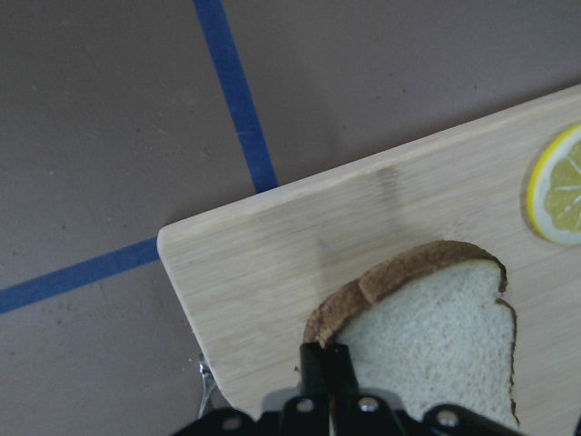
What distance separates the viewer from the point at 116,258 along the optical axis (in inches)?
6.82

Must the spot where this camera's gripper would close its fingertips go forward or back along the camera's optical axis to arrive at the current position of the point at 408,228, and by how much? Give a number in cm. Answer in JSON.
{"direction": "forward", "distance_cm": 2.3}

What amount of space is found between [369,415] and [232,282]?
82mm

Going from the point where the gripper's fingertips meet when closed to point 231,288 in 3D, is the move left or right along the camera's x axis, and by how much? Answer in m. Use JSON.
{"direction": "left", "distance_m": 0.037}

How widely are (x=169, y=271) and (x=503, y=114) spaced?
0.509 feet

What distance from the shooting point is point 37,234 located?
0.163m

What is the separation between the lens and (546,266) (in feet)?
0.678

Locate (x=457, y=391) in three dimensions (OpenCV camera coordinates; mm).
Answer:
(68, 73, 175)

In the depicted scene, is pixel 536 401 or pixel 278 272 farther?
pixel 536 401

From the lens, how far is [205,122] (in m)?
0.164

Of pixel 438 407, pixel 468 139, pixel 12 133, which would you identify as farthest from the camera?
pixel 468 139

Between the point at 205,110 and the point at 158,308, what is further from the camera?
the point at 158,308

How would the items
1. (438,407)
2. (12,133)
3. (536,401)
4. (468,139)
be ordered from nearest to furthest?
(438,407), (12,133), (468,139), (536,401)

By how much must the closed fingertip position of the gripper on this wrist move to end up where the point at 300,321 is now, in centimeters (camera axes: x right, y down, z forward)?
(-0.9, -1.3, 2.6)

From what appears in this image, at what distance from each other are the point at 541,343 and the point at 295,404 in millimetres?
173

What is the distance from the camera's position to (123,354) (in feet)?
0.617

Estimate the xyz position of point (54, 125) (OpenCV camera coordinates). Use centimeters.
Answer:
(-8.8, -3.3, 15.2)

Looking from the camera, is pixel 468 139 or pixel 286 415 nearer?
pixel 286 415

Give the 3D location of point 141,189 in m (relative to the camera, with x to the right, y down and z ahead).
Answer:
(-0.061, -0.010, 0.166)

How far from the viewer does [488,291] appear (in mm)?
164

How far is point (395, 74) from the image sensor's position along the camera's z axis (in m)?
0.174

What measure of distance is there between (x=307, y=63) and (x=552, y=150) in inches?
4.48

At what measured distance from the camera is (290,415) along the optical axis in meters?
0.109

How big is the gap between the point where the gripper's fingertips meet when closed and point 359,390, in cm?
3.6

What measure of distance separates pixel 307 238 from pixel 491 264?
7.3 centimetres

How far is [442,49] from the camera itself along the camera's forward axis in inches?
6.88

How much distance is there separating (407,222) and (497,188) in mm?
44
